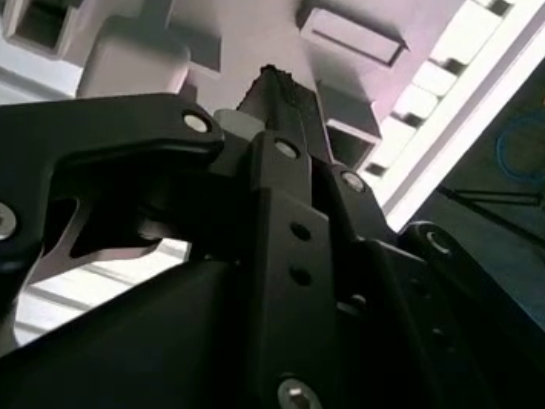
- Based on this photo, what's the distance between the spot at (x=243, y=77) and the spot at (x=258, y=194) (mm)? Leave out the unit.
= 241
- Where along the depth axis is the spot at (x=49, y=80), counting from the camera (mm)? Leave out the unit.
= 334
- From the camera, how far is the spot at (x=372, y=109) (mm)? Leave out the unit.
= 352
